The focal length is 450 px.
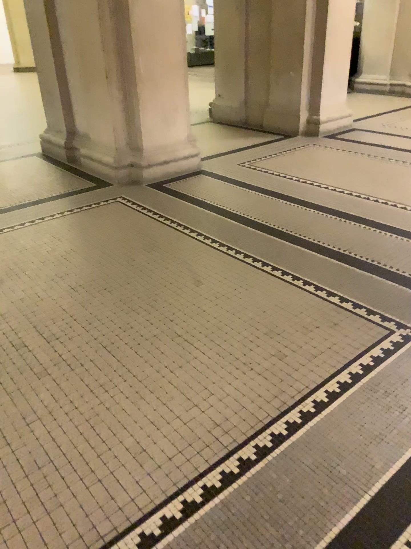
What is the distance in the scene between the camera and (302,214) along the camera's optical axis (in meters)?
3.46

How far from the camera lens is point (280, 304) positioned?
238 cm

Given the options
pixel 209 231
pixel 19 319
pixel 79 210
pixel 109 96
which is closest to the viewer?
pixel 19 319

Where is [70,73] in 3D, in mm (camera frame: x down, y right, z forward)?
(-2062, -1415, 4781)

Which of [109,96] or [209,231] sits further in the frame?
[109,96]

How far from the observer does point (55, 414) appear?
5.75 feet

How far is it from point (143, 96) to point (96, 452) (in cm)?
334

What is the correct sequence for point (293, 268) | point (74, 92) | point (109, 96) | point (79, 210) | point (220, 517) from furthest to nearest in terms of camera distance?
point (74, 92)
point (109, 96)
point (79, 210)
point (293, 268)
point (220, 517)

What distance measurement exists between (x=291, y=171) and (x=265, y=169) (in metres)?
0.26

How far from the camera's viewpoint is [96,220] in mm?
3516

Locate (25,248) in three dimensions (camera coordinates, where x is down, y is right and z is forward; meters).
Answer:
(-0.14, -1.23, 3.12)

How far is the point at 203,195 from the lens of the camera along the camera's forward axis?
155 inches

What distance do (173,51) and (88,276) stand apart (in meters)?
2.51

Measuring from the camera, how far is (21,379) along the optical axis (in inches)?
76.3

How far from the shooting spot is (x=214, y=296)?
97.6 inches

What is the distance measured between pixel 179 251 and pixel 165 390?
1.30m

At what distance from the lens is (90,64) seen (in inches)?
169

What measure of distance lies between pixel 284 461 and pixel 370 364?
64 centimetres

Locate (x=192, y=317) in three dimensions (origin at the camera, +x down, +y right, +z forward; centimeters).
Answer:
(25, -6, 230)

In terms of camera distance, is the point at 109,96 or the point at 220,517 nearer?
the point at 220,517

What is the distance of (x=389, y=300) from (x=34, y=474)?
181 centimetres

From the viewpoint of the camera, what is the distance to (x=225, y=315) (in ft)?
7.59

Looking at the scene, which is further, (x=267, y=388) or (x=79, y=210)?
(x=79, y=210)
